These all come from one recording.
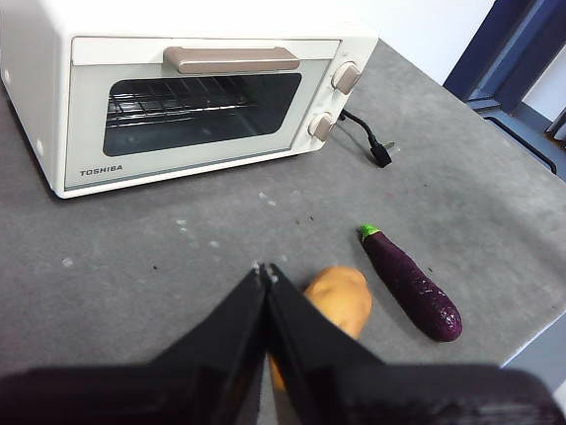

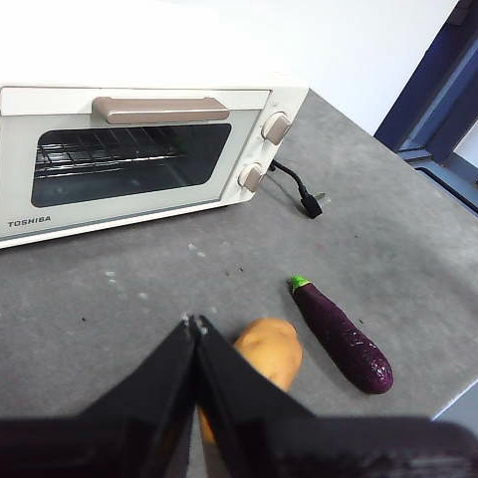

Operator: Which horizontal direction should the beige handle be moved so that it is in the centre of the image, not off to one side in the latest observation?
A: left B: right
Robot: B
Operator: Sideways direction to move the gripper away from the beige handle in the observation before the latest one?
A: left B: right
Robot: B
